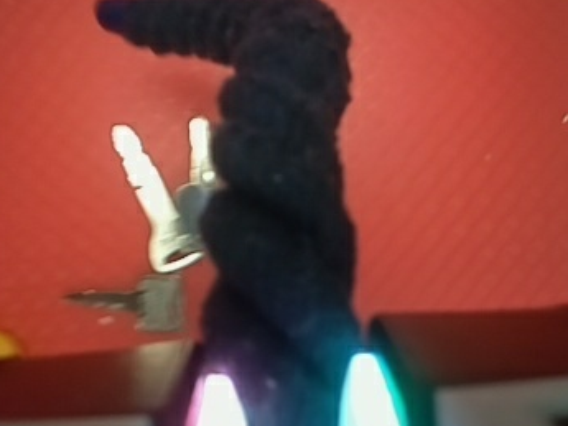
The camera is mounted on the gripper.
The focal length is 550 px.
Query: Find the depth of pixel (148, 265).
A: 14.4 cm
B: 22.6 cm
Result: B
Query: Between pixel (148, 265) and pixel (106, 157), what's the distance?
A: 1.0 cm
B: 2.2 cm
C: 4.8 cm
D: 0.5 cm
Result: C
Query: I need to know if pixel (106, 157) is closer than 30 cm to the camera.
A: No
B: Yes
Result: B
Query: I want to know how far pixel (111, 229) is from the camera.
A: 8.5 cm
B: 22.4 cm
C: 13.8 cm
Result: B
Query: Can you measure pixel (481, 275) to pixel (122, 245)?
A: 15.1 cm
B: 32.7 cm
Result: A
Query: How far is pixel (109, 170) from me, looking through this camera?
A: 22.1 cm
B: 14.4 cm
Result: A
